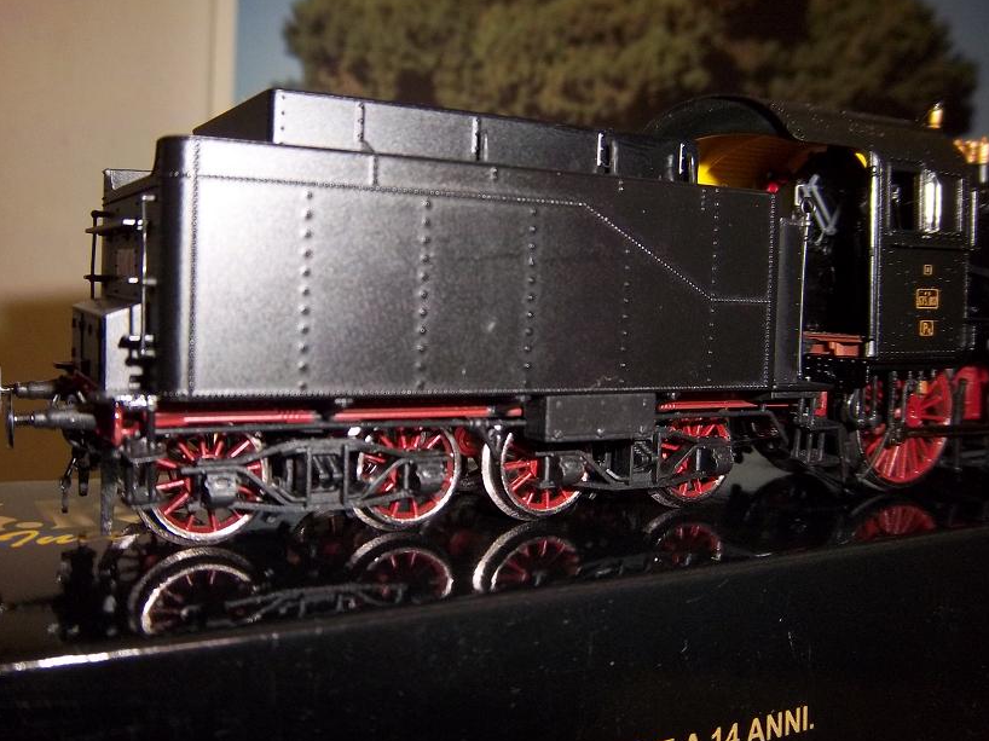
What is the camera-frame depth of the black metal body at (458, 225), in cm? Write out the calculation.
Edge pixels: (146, 245), (774, 245)
True size across the line of sight ≈ 7.0 cm
Apparent size = 774 - 146 = 628 px
Focal length ≈ 990 px
Depth = focal length × true size / apparent size = 990 × 7.0 / 628 = 11.0 cm
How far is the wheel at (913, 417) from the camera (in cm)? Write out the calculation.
Edge pixels: (952, 384), (864, 482)
True size across the line of sight ≈ 1.7 cm
Apparent size = √((952 - 864)² + (482 - 384)²) = 132 px
Depth = focal length × true size / apparent size = 990 × 1.7 / 132 = 12.8 cm
